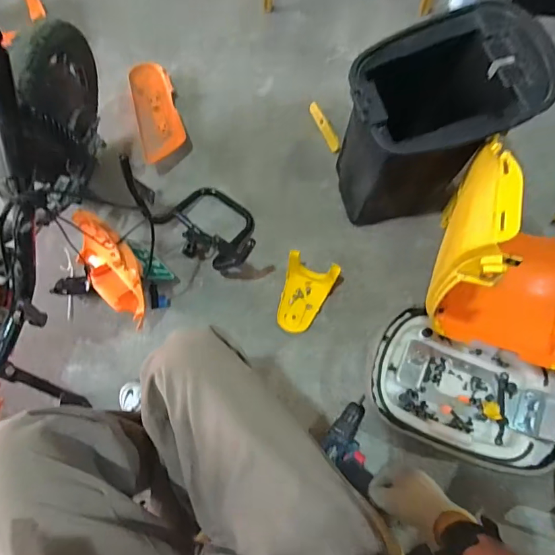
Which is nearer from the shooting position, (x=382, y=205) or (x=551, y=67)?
(x=551, y=67)

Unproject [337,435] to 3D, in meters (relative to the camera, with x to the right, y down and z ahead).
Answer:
(0.115, 0.316, 0.805)

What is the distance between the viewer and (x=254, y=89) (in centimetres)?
117.2

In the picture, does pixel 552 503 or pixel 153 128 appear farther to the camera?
pixel 153 128

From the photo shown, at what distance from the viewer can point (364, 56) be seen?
0.798 metres

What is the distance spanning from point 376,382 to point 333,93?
0.761 m

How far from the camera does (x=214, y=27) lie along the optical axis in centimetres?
125.3

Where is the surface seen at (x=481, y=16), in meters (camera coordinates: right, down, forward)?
(0.342, -0.440, 0.785)

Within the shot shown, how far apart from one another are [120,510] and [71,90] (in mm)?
838

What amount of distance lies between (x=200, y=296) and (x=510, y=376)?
66.3 centimetres

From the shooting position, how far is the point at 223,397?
1.458 ft

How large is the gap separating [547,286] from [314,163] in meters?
0.570

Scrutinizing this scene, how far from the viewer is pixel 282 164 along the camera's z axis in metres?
1.083

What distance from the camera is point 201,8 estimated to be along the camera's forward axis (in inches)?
49.89

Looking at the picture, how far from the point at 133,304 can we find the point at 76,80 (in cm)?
49.4

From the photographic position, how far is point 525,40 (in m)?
0.769

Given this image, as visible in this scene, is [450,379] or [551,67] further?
[450,379]

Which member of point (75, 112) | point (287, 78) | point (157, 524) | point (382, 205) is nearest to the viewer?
point (157, 524)

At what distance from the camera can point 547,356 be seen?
74.1 centimetres

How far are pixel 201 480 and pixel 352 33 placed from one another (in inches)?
48.58

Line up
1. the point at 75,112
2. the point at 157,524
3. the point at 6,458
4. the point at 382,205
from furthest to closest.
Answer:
the point at 382,205 > the point at 75,112 > the point at 157,524 > the point at 6,458

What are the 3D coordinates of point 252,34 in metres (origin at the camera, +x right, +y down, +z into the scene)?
(-0.079, -0.692, 1.256)

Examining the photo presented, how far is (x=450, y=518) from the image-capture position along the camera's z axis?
1.610 ft
